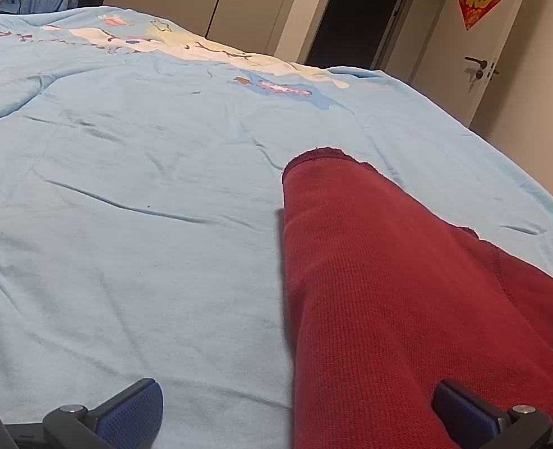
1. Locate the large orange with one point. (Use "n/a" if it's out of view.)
n/a
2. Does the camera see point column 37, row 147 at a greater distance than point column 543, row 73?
no
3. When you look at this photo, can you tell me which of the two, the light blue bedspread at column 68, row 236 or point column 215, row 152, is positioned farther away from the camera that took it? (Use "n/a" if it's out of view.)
point column 215, row 152
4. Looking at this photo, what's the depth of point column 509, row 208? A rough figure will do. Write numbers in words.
fifty-seven centimetres
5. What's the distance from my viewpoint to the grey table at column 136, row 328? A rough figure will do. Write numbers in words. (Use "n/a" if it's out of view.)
n/a
